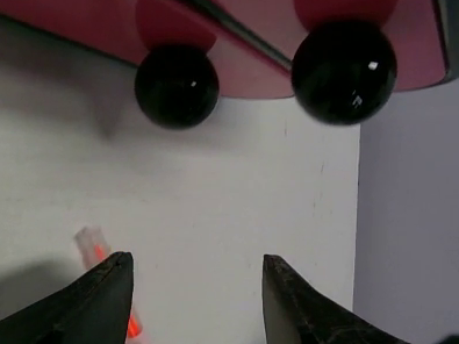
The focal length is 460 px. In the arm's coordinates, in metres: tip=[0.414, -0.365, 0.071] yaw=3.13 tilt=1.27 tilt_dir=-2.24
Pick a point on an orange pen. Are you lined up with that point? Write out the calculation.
Orange pen: pixel (90, 239)
Where the gripper would land, going straight down: (77, 254)
Offset right in the picture ≈ 0.007 m
Offset up in the picture ≈ 0.005 m
Picture right, in the arm's axes = (cos(yaw), sin(yaw)) = (cos(3.13), sin(3.13)) = (-1.000, 0.012)
Picture up, in the arm's axes = (-sin(yaw), cos(yaw)) = (-0.012, -1.000)
Move = offset right * picture right + offset up * picture up = 0.007 * (-1.000, 0.012) + 0.005 * (-0.012, -1.000) = (-0.007, -0.005) m
New position = tip + move = (0.414, -0.365) + (-0.007, -0.005) = (0.407, -0.370) m
Length of the move = sqrt((-0.007)^2 + (-0.005)^2) = 0.009 m
Lined up (within 0.02 m)? 0.009 < 0.02, so yes
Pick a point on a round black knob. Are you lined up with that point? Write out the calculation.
Round black knob: pixel (343, 77)
Where the gripper would land, going straight down: (77, 254)
Offset right in the picture ≈ -0.002 m
Offset up in the picture ≈ 0.054 m
Picture right, in the arm's axes = (cos(yaw), sin(yaw)) = (cos(3.13), sin(3.13)) = (-1.000, 0.012)
Picture up, in the arm's axes = (-sin(yaw), cos(yaw)) = (-0.012, -1.000)
Move = offset right * picture right + offset up * picture up = -0.002 * (-1.000, 0.012) + 0.054 * (-0.012, -1.000) = (0.001, -0.054) m
New position = tip + move = (0.414, -0.365) + (0.001, -0.054) = (0.415, -0.419) m
Length of the move = sqrt(0.001^2 + (-0.054)^2) = 0.054 m
Lined up (within 0.02 m)? 0.054 >= 0.02, so no
